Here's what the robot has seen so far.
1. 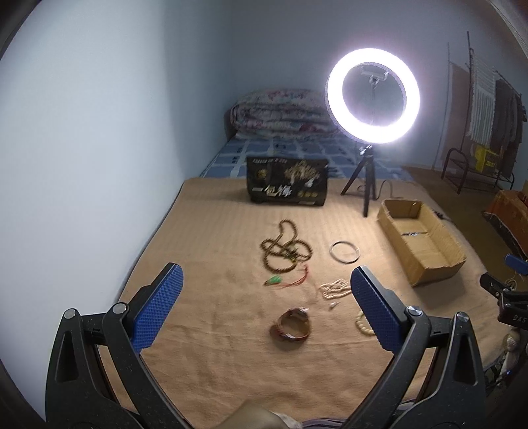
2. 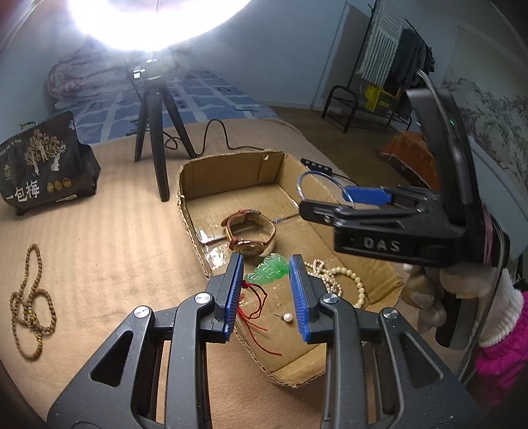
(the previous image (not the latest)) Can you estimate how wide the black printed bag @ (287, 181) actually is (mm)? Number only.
136

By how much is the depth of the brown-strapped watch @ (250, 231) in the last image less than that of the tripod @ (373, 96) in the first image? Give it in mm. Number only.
158

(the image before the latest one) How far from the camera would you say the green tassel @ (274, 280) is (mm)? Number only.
381

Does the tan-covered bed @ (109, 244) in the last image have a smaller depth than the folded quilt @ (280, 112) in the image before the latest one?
Yes

